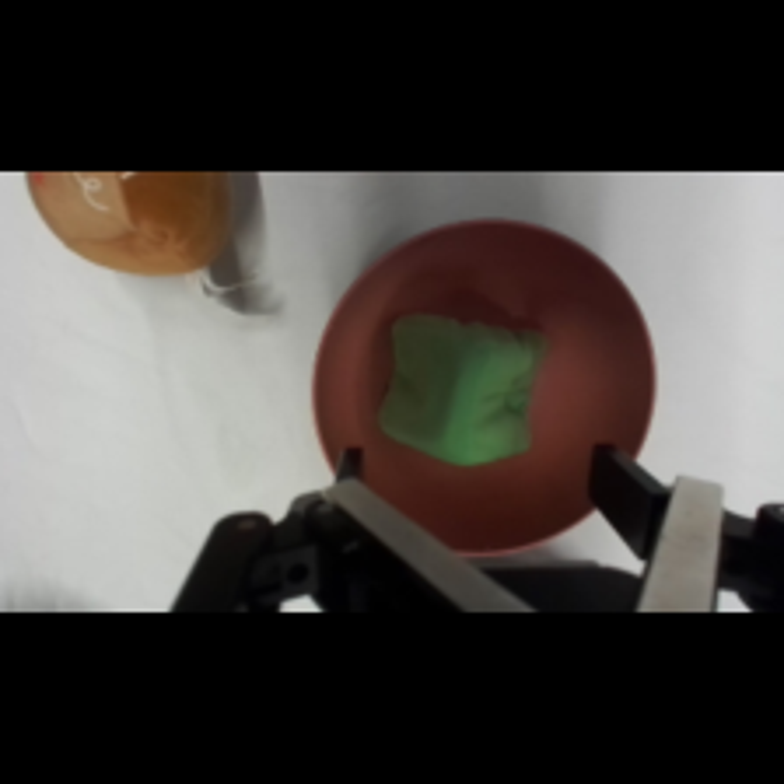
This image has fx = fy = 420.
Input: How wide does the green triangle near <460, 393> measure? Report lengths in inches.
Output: 3.1 inches
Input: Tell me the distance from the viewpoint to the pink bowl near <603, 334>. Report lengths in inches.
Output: 8.9 inches, roughly.
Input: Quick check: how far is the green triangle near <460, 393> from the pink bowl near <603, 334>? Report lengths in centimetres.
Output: They're about 8.4 centimetres apart.
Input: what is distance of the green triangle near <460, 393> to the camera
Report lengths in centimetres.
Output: It's about 21.8 centimetres away.
